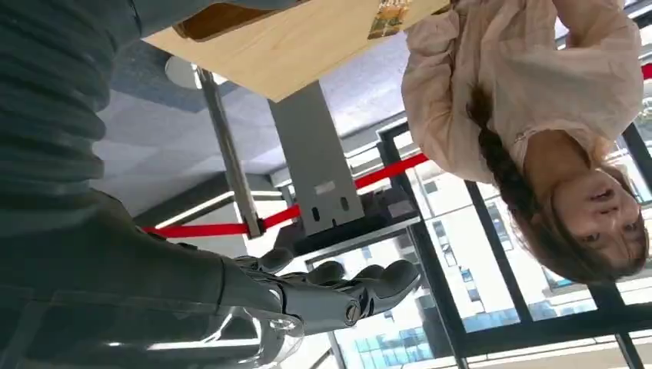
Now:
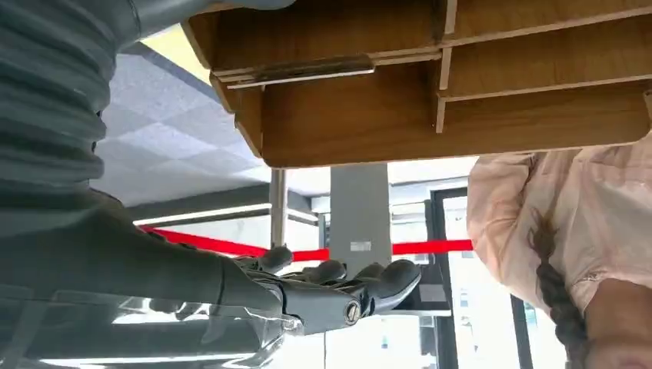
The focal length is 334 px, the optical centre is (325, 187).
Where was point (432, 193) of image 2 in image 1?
[381, 135]
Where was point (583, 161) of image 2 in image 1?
[491, 42]
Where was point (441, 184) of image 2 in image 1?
[386, 124]
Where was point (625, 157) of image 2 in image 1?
[523, 26]
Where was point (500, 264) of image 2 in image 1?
[447, 155]
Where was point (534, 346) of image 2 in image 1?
[505, 242]
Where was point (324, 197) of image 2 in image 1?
[281, 171]
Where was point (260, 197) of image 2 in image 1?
[219, 188]
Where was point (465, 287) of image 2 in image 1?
[434, 211]
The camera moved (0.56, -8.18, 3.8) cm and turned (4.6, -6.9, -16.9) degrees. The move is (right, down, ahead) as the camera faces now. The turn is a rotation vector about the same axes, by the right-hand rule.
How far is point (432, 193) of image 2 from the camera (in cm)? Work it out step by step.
In image 1: (381, 135)
Lens distortion: small
Corrected for the turn = (381, 135) rotated by (-4.6, 6.9, 16.9) degrees = (431, 186)
Disparity in y = 186 − 193 = -7 px, too small to triangulate
Estimated depth ≈ 356.0 cm
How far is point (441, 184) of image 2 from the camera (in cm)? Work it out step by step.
In image 1: (386, 124)
Lens distortion: small
Corrected for the turn = (386, 124) rotated by (-4.6, 6.9, 16.9) degrees = (440, 176)
Disparity in y = 176 − 184 = -8 px, too small to triangulate
Estimated depth ≈ 356.4 cm
